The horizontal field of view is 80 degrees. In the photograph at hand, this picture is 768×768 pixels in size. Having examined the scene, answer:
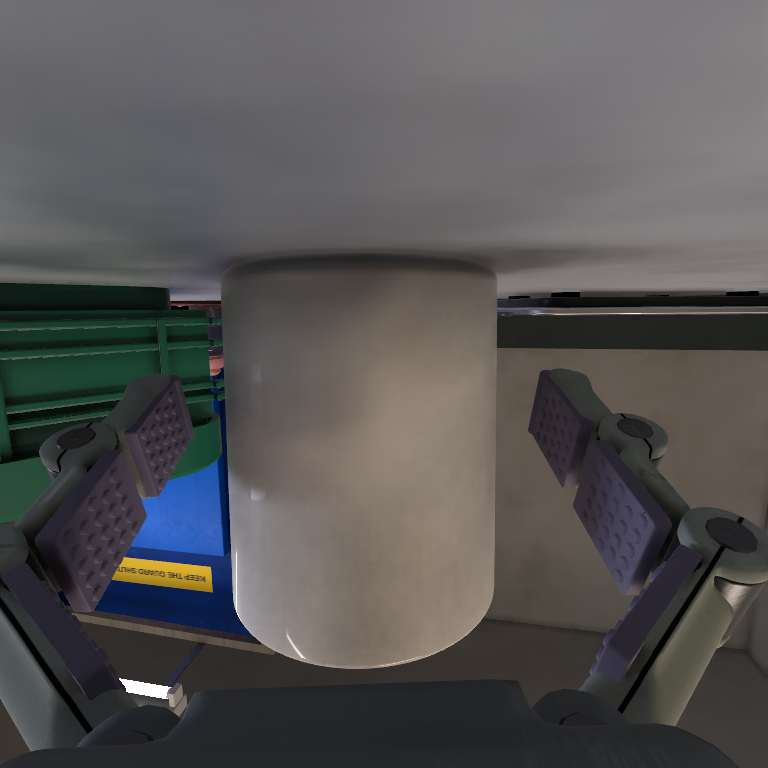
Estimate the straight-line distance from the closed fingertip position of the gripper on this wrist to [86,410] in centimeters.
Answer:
15.1

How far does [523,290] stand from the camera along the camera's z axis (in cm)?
32.0

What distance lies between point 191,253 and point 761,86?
9.6 centimetres

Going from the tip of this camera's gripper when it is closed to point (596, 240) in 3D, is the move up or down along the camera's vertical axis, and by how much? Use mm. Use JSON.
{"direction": "up", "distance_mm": 32}

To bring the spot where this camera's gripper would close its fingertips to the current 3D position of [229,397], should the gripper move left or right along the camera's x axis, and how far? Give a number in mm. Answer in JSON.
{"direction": "left", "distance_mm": 32}

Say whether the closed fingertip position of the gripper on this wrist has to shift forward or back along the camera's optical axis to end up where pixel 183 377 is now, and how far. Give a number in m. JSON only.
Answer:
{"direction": "forward", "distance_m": 0.104}

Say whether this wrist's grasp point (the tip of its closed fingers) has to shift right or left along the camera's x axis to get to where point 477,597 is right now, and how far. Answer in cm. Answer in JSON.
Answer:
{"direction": "right", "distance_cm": 3.1}

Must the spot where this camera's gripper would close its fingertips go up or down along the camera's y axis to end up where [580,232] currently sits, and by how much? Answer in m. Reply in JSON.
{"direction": "up", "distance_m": 0.030}

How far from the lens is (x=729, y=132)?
0.103 feet

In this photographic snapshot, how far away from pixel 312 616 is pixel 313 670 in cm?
296.8

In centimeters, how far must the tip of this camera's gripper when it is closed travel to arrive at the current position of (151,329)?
14.7

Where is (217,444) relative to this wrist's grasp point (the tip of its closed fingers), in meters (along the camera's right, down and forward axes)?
(-0.089, 0.029, 0.120)

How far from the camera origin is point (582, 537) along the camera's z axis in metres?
2.80

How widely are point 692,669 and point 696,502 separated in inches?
125.53

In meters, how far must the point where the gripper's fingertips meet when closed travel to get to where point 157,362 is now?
0.15

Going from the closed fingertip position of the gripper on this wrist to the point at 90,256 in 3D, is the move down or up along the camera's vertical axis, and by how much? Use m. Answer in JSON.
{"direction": "up", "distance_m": 0.034}

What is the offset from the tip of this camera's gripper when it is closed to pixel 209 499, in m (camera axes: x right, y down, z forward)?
(-0.583, 0.385, 1.390)

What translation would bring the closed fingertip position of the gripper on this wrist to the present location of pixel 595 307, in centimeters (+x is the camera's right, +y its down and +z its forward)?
(16.7, -6.4, 20.3)

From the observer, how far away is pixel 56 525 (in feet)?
0.27

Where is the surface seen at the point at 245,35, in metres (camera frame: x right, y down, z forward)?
(-0.006, -0.015, 0.020)
